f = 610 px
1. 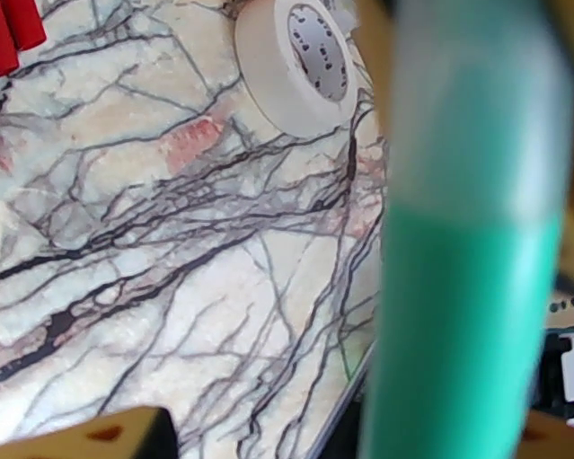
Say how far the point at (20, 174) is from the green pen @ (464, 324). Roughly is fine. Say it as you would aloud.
Ten inches.
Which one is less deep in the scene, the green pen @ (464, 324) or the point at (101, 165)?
The green pen @ (464, 324).
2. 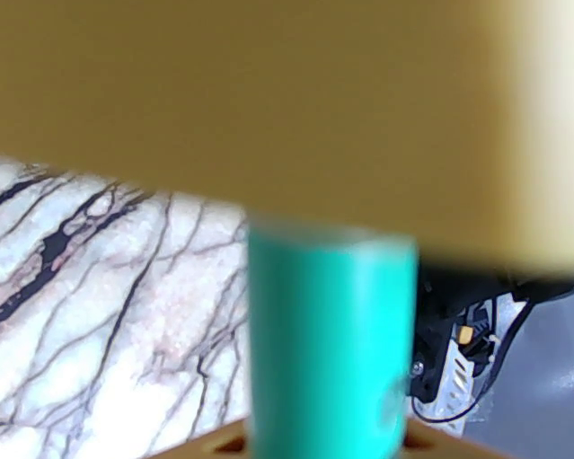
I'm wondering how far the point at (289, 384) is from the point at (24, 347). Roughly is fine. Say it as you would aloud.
Eight inches.
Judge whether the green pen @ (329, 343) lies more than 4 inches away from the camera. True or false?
False.
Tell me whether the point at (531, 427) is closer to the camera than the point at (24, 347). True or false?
False.
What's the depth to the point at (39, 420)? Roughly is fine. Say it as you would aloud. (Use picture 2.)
Eight inches.
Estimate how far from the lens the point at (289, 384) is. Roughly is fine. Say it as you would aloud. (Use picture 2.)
Two inches.
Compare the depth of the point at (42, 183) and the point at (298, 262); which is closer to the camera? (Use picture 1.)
The point at (42, 183).
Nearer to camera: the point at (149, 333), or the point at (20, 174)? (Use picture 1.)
The point at (20, 174).
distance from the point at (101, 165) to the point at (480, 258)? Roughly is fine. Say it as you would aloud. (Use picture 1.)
Eleven inches.
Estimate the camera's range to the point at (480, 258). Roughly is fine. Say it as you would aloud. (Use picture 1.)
Two inches.
